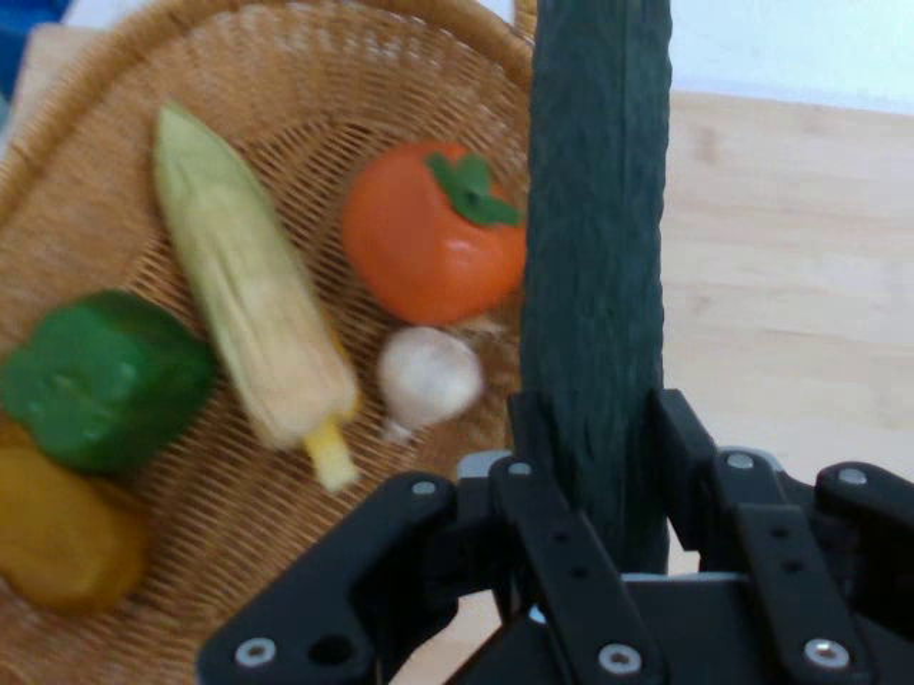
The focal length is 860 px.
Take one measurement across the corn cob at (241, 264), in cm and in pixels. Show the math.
Real size ~ 21.1 cm
Opposite edges: (169, 102), (342, 488)
Size in pixels = sqrt((342 - 169)**2 + (488 - 102)**2) = 423 px
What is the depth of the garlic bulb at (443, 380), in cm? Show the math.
Real size ~ 4.7 cm
Opposite edges: (381, 388), (482, 376)
Size in pixels = sqrt((482 - 381)**2 + (388 - 376)**2) = 102 px
Distance from the camera = focal length * real size / size in pixels = 860 * 4.7 / 102 = 39.6 cm
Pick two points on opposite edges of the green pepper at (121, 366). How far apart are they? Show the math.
Real size ~ 8.2 cm
Opposite edges: (44, 450), (170, 314)
Size in pixels = sqrt((170 - 44)**2 + (450 - 314)**2) = 185 px
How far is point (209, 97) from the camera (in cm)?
44.7
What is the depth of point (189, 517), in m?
0.41
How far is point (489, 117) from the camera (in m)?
0.45
